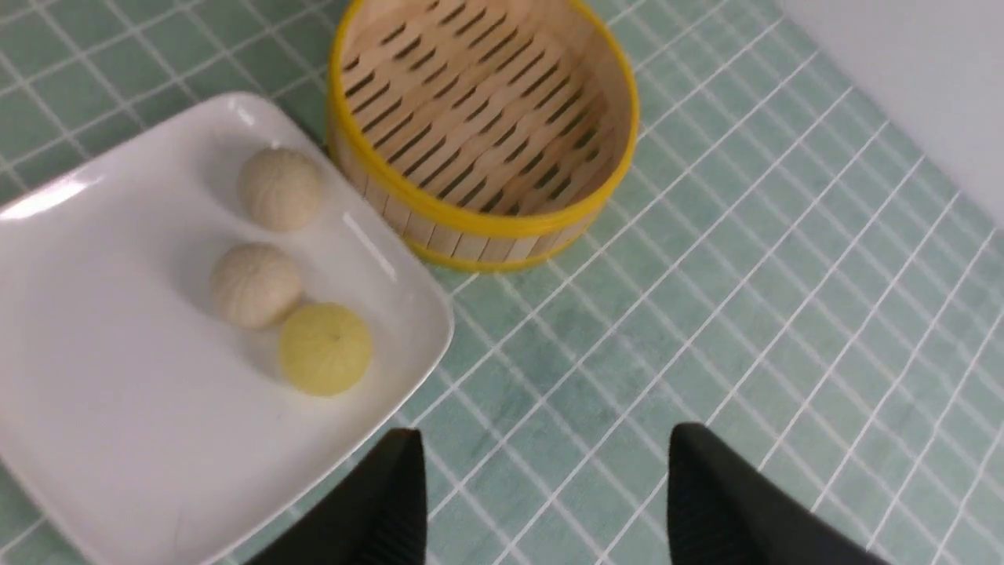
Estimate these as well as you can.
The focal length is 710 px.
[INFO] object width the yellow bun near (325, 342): 2 in
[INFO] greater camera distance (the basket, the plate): the basket
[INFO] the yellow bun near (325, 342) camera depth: 16 in
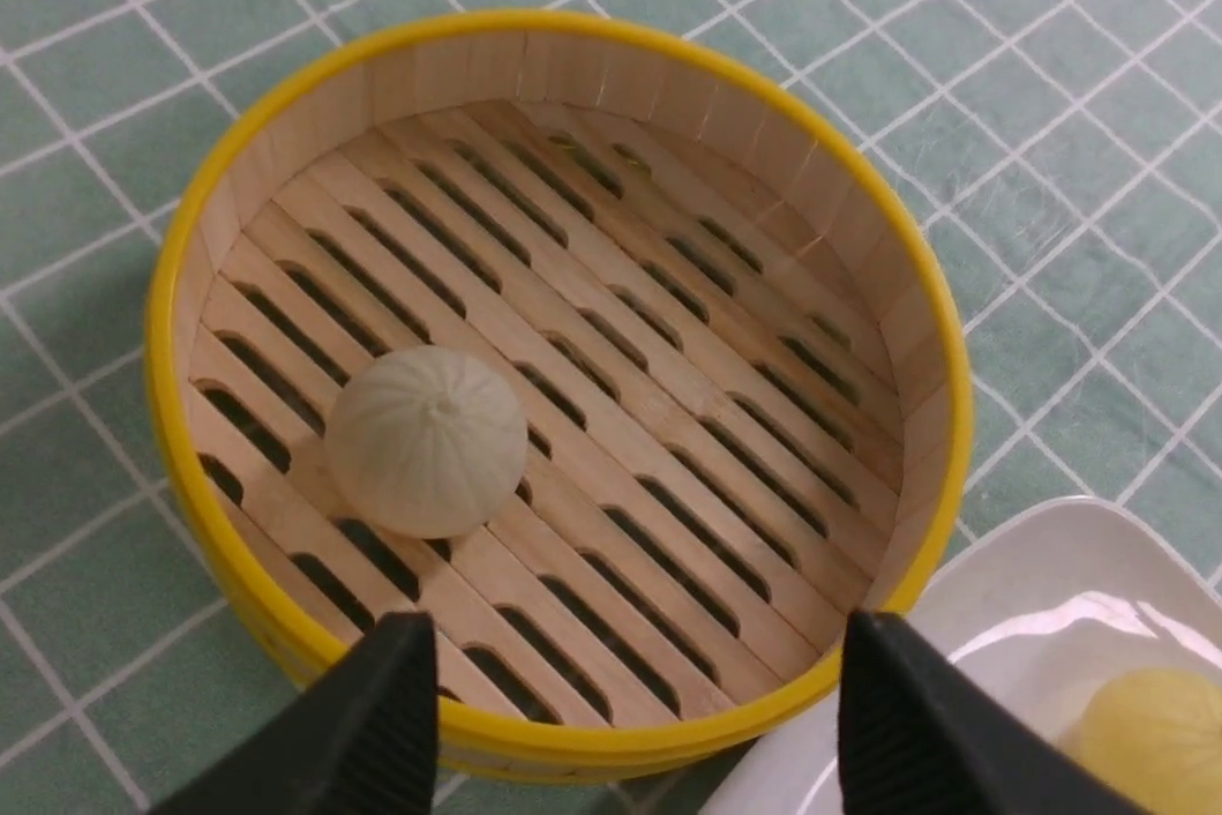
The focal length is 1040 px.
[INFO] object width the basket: 9 in
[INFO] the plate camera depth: 13 in
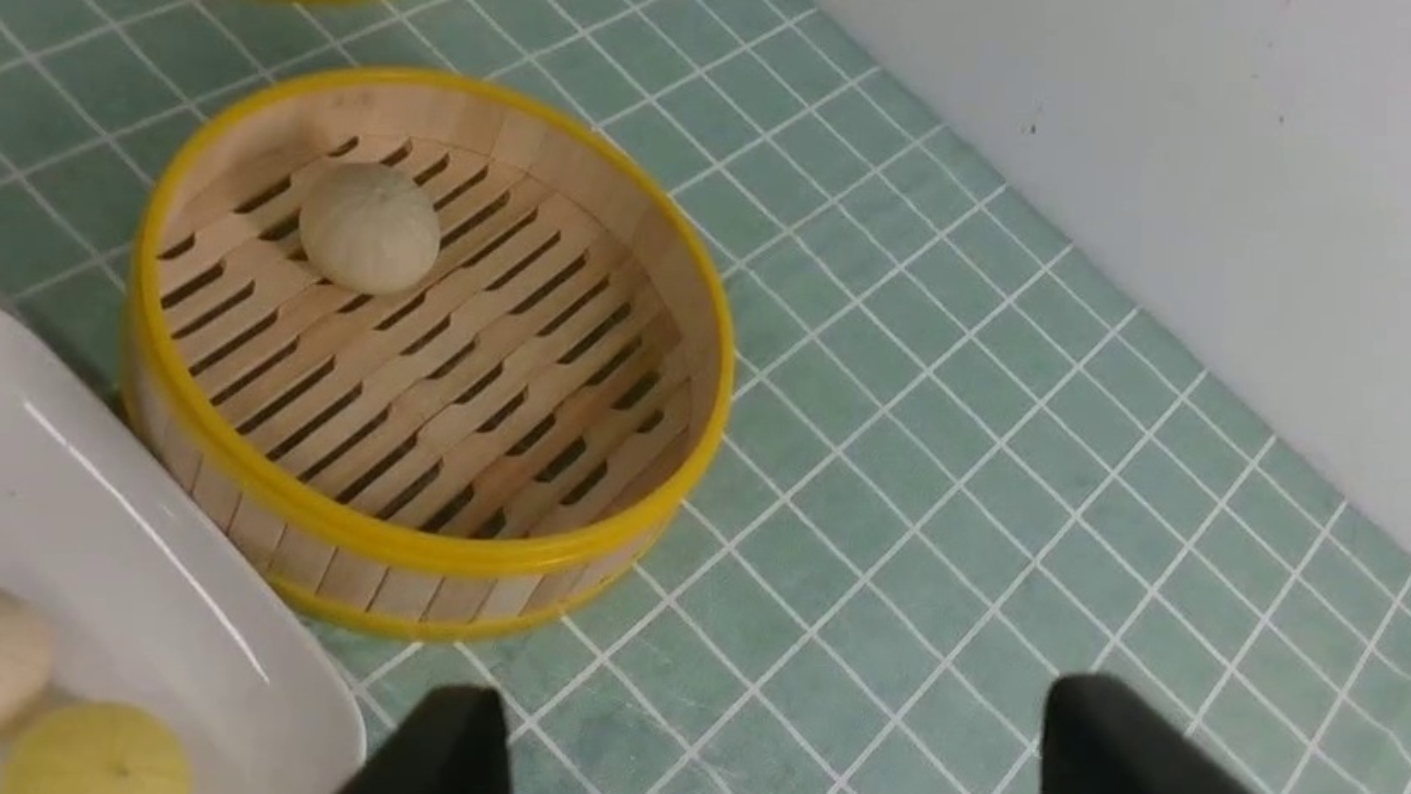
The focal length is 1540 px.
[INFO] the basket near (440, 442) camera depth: 23 in
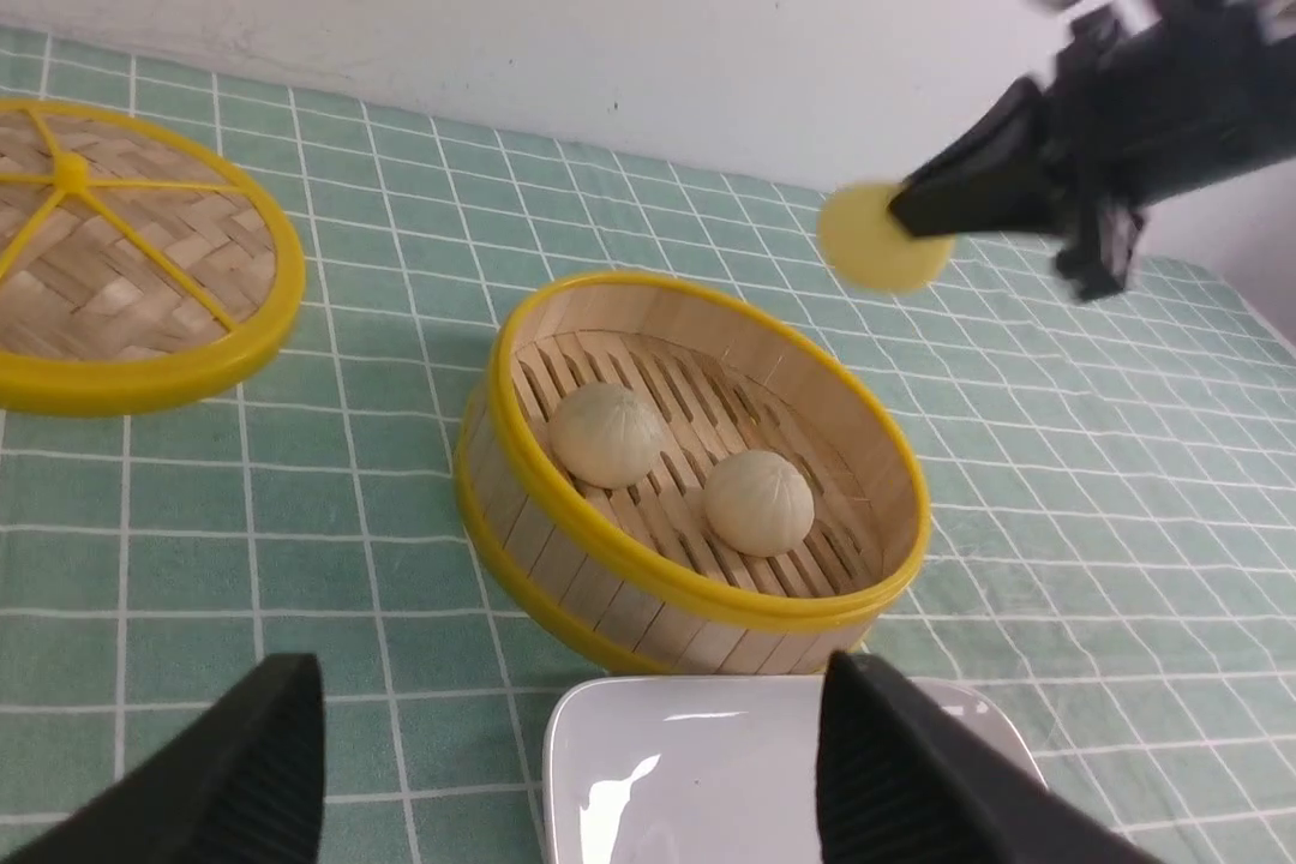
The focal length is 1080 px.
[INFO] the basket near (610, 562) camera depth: 17 in
